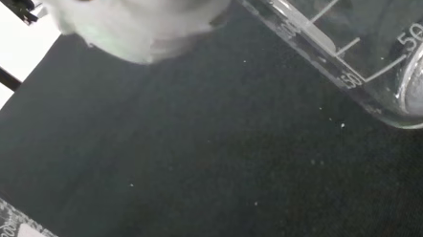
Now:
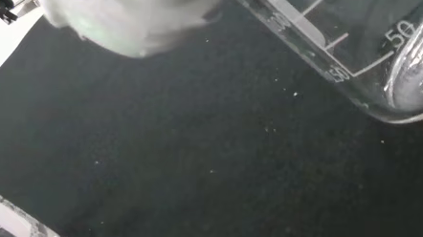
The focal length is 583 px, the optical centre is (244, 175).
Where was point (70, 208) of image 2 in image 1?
[105, 233]
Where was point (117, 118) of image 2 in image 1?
[151, 138]
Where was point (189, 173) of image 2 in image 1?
[231, 203]
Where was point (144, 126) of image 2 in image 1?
[180, 149]
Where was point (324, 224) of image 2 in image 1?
out of view
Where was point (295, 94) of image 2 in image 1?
[343, 124]
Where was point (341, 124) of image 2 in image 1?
[397, 161]
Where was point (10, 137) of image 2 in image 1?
[39, 150]
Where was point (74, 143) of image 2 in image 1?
[106, 162]
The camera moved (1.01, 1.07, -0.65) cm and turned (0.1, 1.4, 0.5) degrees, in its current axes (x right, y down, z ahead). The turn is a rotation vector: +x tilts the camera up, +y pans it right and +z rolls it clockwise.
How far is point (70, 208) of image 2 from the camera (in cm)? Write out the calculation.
In image 1: (105, 233)
Lens distortion: small
Corrected for the turn = (105, 233) rotated by (-0.1, -1.4, -0.5) degrees = (90, 236)
Disparity in y = 236 - 208 = 28 px
Pixels from centre = 236 - 175 = 61 px
Depth = (focal length * move down - pixels from centre * move ahead) / disparity = (583 * 1.07 - 61 * (-0.65)) / 28 = (623.81 - (-39.65)) / 28 = 663.46 / 28 = 23.7 cm
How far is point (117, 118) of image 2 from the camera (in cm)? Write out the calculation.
In image 1: (151, 138)
Lens distortion: small
Corrected for the turn = (151, 138) rotated by (-0.1, -1.4, -0.5) degrees = (136, 140)
Disparity in y = 140 - 118 = 22 px
Pixels from centre = 140 - 175 = -35 px
Depth = (focal length * move down - pixels from centre * move ahead) / disparity = (583 * 1.07 - (-35) * (-0.65)) / 22 = (623.81 - 22.75) / 22 = 601.06 / 22 = 27.3 cm
